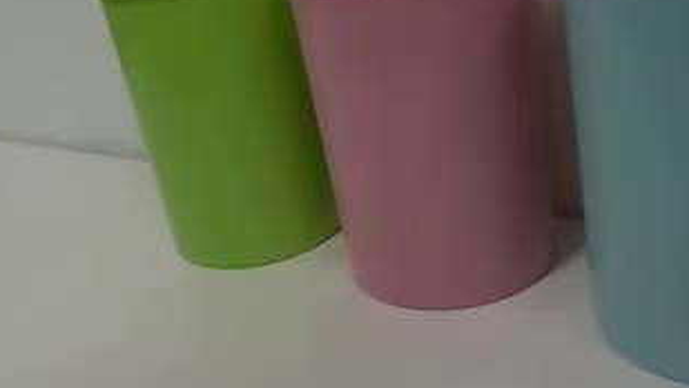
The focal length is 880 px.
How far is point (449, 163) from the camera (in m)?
0.535
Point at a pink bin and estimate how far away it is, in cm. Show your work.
Position in the image: (424, 81)
Edge pixels: (323, 134), (541, 104)
Apparent span = sqrt((541 - 323)^2 + (134 - 104)^2) = 220 px
Physical span: about 14.0 cm
Depth = focal length * physical span / apparent span = 880 * 14.0 / 220 = 56.0 cm
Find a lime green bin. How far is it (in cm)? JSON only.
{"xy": [212, 72], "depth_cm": 61.7}
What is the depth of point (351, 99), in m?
0.537
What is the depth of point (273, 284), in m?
0.654
